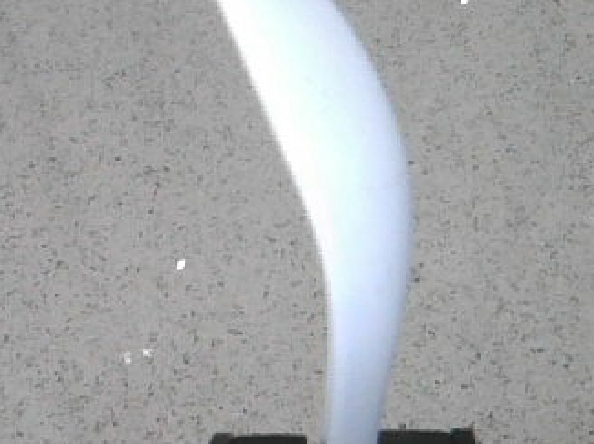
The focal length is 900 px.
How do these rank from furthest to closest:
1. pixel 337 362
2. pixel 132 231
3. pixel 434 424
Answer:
pixel 132 231 → pixel 434 424 → pixel 337 362

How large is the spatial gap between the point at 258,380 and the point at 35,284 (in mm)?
112

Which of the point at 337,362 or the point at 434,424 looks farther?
the point at 434,424

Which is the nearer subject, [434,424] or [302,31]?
[302,31]

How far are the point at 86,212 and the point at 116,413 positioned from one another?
0.342 ft

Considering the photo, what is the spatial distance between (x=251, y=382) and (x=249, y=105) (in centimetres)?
15.4

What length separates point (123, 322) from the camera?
398mm

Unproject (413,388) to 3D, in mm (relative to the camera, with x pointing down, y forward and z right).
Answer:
(70, 375, 49)

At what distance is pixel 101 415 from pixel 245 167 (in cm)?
13.9

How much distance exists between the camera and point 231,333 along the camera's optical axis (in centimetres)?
39.3

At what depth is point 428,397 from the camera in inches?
14.68

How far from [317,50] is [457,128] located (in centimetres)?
35.6

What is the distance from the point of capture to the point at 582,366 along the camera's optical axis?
378 millimetres

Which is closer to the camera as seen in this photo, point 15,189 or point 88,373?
point 88,373

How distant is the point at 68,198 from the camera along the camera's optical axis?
17.19 inches

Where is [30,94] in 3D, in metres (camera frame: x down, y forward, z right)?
(-0.065, 0.474, -0.136)

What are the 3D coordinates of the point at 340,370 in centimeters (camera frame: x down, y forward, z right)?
(1.7, 10.4, 0.5)

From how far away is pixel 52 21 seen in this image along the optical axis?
19.85 inches

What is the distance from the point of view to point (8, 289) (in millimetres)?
409

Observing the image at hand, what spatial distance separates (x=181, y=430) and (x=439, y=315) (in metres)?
0.12

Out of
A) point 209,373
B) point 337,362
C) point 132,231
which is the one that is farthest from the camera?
point 132,231

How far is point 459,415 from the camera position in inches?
14.46

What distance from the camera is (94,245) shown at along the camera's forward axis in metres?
0.42
